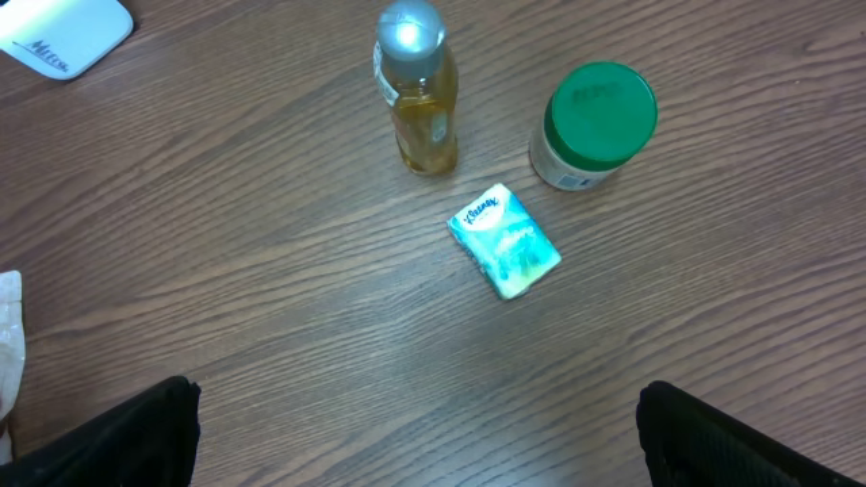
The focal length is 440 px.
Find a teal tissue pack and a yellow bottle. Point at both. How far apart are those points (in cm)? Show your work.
Teal tissue pack: at (505, 242), depth ≈ 32.0 cm
Yellow bottle: at (416, 94), depth ≈ 22.7 cm
Gap in the image plane ≈ 9.9 cm
Depth gap = 32.0 − 22.7 = 9.3 cm
Distance = √(gap in the image plane² + depth gap²) = √(9.9² + 9.3²) = 13.6 cm
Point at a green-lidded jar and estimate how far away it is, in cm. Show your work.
Position in the image: (594, 122)
Opposite edges: (556, 92), (625, 161)
Span in pixels = √((625 − 556)² + (161 − 92)²) = 98 px
True span ≈ 6.0 cm
Depth = focal length × true span / span in pixels = 440 × 6.0 / 98 = 26.9 cm
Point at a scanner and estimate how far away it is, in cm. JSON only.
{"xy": [61, 31], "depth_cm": 34.6}
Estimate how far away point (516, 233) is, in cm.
32.0
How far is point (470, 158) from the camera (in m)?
0.36
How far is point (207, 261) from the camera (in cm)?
35.9
